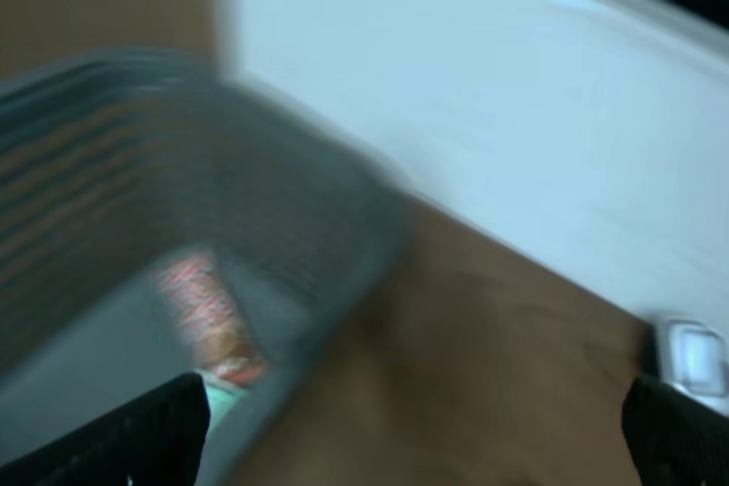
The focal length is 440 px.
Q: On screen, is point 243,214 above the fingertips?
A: yes
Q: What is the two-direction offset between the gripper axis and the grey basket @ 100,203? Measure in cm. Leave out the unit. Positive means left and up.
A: 29.2, -7.2
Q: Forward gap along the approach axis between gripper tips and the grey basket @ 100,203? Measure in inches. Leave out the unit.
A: 12.2
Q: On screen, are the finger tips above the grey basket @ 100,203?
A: no
